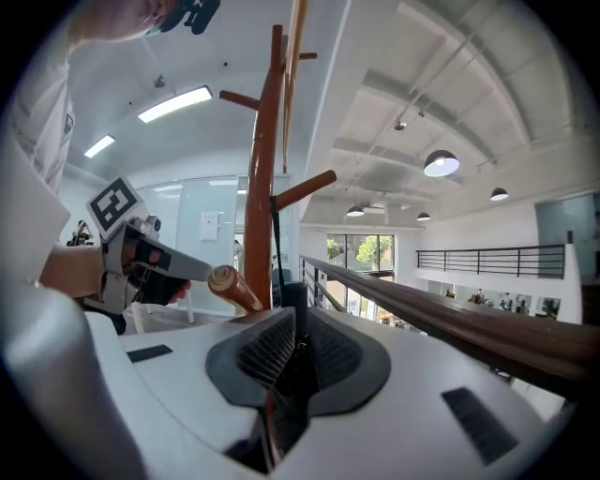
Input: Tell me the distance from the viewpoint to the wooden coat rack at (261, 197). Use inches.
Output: 6 in
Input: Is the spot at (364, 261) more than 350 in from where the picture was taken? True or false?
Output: False
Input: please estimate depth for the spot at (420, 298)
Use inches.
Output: 10 in
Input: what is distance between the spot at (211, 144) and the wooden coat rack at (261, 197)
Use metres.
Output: 3.26 m
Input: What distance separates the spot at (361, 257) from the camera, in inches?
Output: 224 in
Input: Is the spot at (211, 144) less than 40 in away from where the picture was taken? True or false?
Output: False
